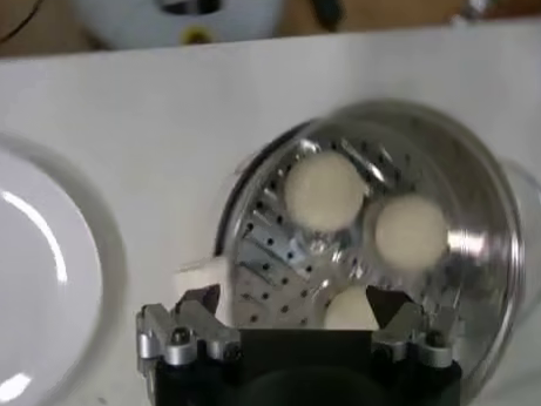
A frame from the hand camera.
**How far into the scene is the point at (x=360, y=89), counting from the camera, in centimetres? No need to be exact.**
Maybe 55 centimetres.

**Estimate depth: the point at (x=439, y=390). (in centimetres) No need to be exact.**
The depth is 14 centimetres.

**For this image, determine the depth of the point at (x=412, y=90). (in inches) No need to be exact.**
Depth: 23 inches.

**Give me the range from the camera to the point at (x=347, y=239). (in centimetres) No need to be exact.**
It's about 39 centimetres away.

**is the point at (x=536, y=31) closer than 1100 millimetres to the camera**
Yes

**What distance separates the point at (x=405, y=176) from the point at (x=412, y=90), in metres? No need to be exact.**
0.23 metres or so.

